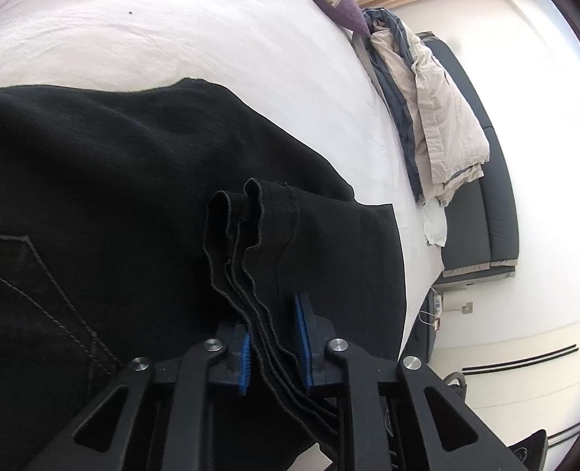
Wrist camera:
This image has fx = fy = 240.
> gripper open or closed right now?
Open, around the fabric
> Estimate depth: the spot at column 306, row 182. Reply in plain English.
The spot at column 306, row 182 sits about 17.7 centimetres away.
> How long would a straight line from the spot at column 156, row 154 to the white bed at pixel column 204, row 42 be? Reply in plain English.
About 10.7 centimetres apart.
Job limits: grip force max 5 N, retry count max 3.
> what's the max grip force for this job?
The max grip force is 5 N.
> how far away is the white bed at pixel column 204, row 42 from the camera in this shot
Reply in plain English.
It's 12.5 centimetres away.
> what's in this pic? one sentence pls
A gripper with dark jaws is over a piece of black clothing lying on a white bed.
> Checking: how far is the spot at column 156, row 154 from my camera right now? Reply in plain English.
Maybe 9.4 centimetres.
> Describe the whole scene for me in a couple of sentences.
Black garments are spread over a white bed, with a dark gripper reaching in from the bottom of the view. Farther back there is some bunched-up bedding in pale and dark tones by a dark grey headboard. A white wall runs along the right side.
